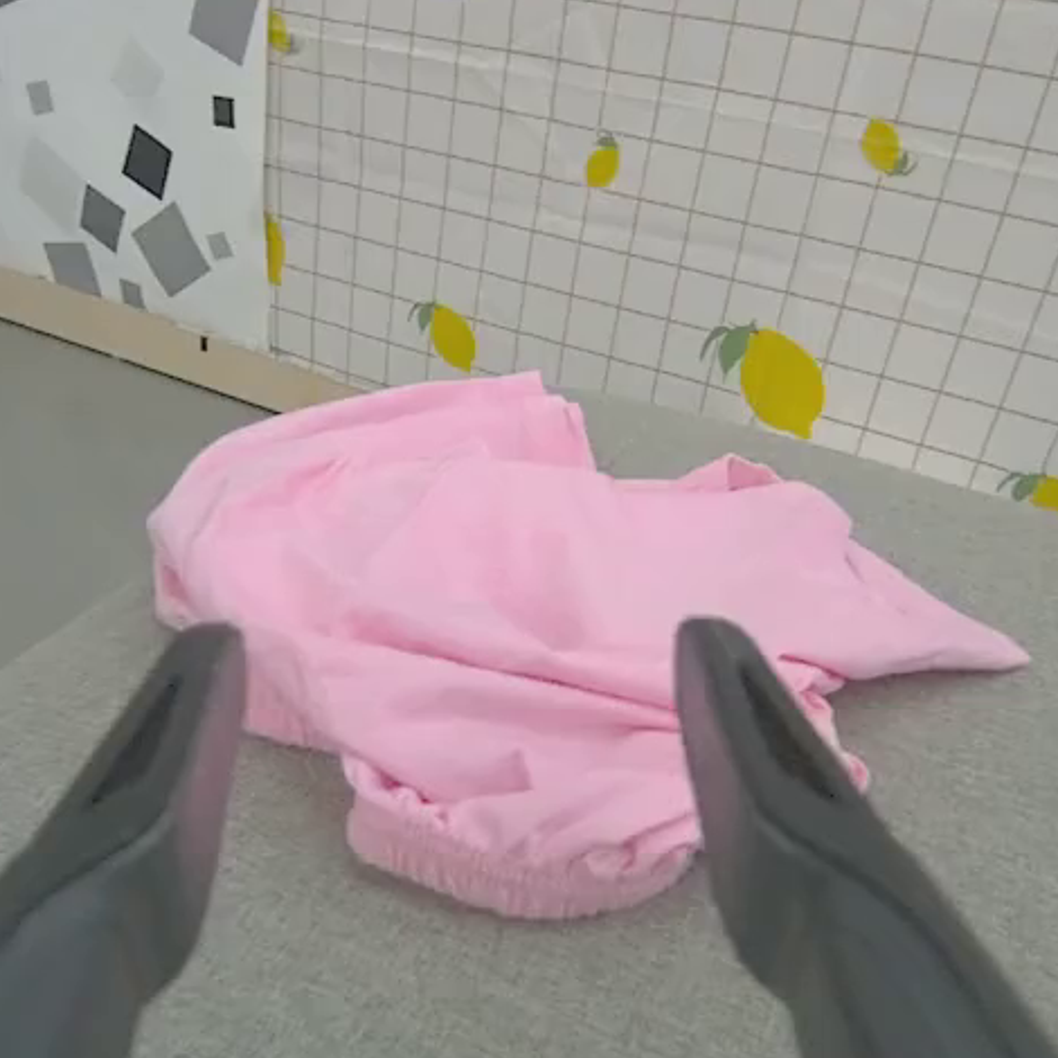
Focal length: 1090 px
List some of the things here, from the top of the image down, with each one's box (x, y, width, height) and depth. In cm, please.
1. lemon print panel: [705, 324, 119, 115], 101.0 cm
2. pink cloth: [149, 374, 877, 544], 29.9 cm

